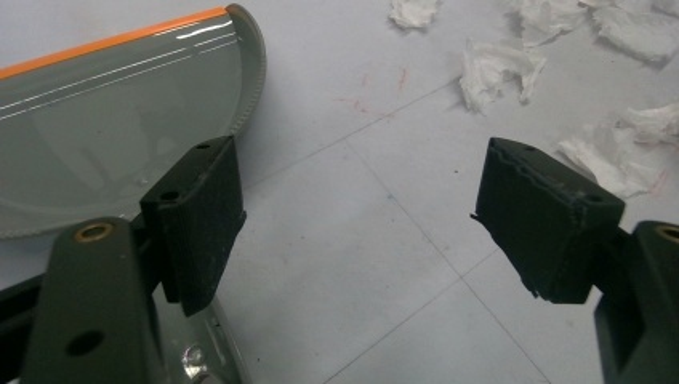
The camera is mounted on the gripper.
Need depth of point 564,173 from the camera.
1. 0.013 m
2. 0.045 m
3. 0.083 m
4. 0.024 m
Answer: 3
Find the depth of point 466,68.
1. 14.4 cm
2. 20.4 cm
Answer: 2
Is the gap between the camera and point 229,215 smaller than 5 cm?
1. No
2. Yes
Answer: 1
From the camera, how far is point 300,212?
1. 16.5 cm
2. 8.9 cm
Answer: 1
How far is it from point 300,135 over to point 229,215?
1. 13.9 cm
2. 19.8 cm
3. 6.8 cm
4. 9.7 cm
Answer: 4
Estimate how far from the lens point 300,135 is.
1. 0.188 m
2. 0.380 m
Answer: 1
